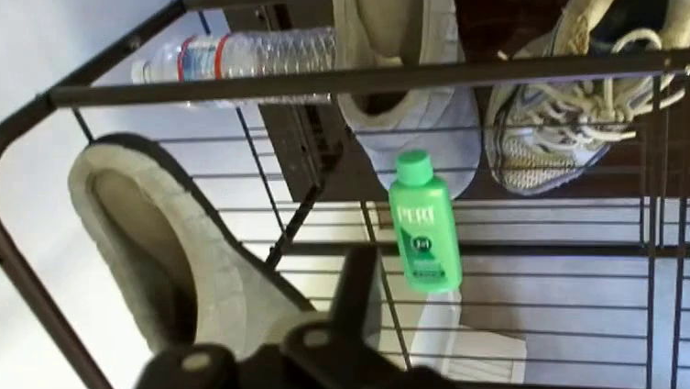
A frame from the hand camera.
range the point at x=82, y=37 to the point at x=345, y=57 (inches):
21
the point at x=343, y=378 depth (from camera) (inches):
4
sensor-to-green bottle distance (inches):
17
